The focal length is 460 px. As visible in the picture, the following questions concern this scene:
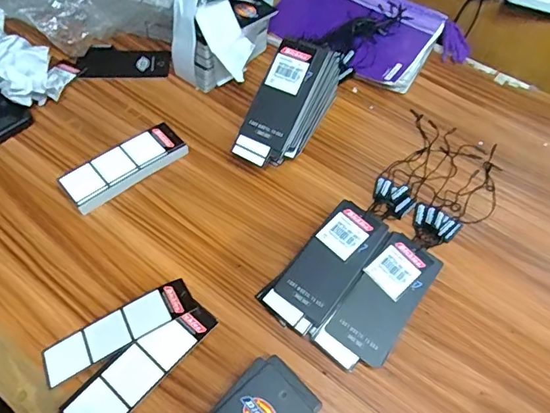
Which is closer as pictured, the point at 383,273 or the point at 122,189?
the point at 383,273

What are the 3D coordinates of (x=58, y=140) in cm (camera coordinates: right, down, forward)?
(-23.1, -7.1, 49.5)

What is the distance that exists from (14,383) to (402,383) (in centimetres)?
29.4

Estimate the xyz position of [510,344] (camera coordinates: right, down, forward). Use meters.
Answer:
(0.195, 0.115, 0.384)

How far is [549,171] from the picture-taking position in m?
0.50

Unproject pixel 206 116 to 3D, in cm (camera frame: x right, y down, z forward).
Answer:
(-7.9, -10.3, 53.0)

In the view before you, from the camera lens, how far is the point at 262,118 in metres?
0.45

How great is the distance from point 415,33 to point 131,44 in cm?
35.8

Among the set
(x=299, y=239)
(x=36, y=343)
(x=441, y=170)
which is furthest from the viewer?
(x=441, y=170)

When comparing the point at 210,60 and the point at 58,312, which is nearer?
the point at 58,312

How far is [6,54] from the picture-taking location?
1.663 ft

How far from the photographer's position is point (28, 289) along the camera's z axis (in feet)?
1.30

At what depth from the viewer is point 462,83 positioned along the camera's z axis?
1.878 feet

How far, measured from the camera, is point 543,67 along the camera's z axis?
575 mm

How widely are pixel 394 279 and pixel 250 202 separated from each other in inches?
5.99

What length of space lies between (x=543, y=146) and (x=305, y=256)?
312 mm

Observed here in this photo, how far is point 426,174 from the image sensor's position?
48.6 centimetres

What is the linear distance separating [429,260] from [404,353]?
0.08m

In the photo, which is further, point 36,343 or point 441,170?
point 441,170

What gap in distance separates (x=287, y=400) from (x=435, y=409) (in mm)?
116

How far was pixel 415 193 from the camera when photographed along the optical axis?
0.47 meters

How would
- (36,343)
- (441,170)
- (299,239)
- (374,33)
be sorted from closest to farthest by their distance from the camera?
(36,343) < (299,239) < (441,170) < (374,33)

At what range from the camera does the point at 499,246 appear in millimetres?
441
